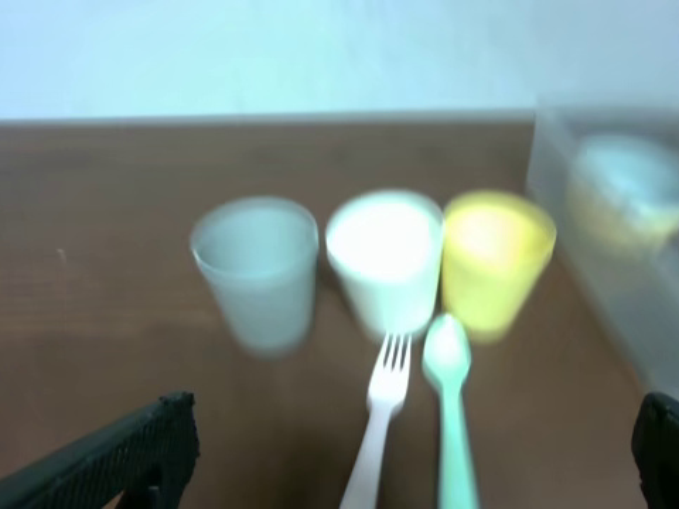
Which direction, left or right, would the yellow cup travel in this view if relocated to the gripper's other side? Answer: left
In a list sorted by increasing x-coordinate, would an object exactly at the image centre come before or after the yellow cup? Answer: before
